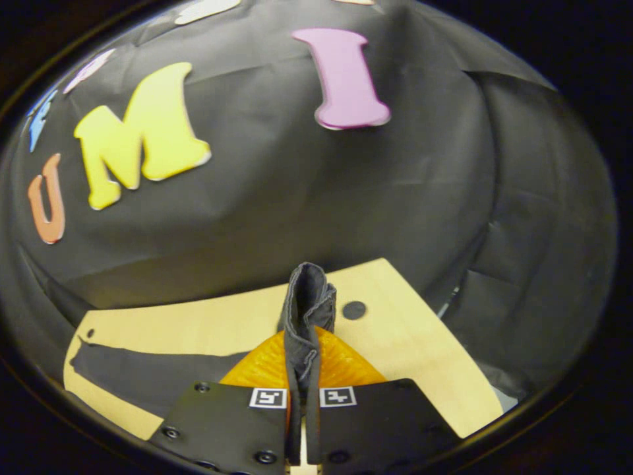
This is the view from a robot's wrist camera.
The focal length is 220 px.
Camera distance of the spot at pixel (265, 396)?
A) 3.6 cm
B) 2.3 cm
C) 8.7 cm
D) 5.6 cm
D)
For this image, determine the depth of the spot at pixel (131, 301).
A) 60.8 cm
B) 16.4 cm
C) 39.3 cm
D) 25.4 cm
C)
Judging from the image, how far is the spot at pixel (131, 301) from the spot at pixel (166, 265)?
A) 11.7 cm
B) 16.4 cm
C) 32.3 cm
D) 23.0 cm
D)
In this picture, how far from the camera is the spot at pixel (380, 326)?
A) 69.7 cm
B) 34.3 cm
B)
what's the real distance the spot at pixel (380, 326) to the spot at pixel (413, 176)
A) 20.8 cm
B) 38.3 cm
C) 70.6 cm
B)
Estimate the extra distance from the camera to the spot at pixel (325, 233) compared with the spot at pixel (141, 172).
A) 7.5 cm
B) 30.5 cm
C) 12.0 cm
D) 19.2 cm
D)
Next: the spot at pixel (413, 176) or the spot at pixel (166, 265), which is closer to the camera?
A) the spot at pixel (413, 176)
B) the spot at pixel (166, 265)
B)
